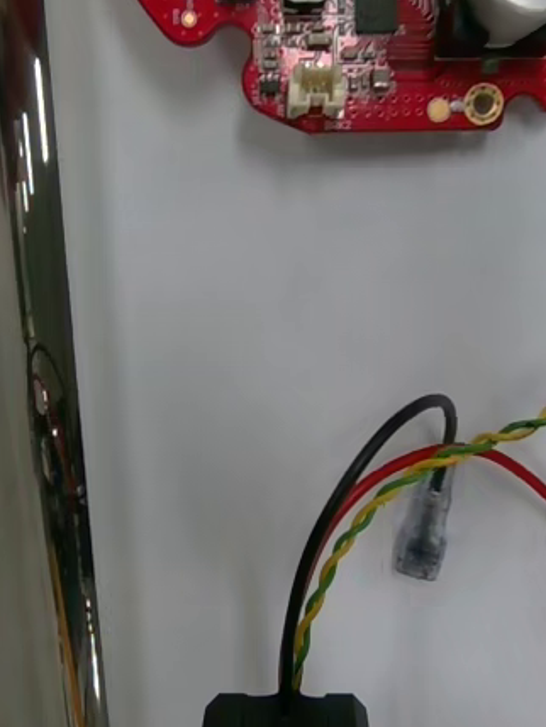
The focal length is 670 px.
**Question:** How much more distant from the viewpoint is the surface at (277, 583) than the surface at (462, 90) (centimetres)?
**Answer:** 2.3

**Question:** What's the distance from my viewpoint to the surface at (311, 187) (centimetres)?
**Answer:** 11.4

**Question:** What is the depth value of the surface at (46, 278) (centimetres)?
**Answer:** 11.9

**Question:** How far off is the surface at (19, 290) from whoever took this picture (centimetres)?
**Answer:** 11.4

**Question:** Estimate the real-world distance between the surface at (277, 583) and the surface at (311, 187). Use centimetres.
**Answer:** 7.3

